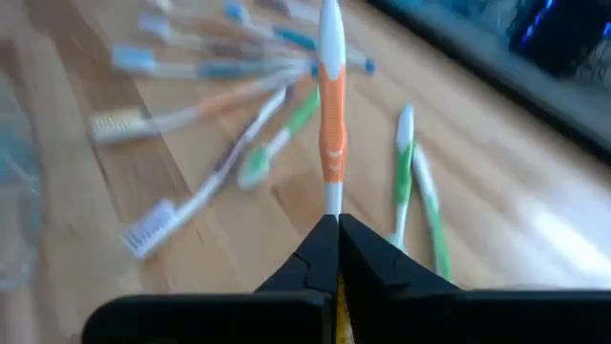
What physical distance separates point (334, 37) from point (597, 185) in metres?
0.272

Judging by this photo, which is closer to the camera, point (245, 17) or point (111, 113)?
point (111, 113)

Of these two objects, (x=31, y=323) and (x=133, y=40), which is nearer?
(x=31, y=323)

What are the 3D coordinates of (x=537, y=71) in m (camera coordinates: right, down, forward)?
(1.736, -0.777, 2.358)

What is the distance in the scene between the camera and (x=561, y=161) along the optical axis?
26.5 cm

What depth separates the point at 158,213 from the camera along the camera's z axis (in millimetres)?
186

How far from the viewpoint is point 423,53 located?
36.4 centimetres

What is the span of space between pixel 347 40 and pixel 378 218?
23.6cm

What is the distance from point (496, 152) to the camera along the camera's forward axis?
0.261 metres

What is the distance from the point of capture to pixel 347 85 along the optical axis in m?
0.298

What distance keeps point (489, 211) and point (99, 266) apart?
247mm

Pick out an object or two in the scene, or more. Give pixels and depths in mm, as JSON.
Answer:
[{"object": "orange-and-white toothbrush", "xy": [330, 105], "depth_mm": 110}]

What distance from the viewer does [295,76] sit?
0.291 metres

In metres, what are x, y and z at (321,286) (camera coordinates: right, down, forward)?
(0.002, 0.022, 0.060)

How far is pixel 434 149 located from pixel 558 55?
8.980 feet

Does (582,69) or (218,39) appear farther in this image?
(582,69)

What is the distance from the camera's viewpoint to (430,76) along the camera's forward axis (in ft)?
1.084

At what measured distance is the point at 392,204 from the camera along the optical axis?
215mm
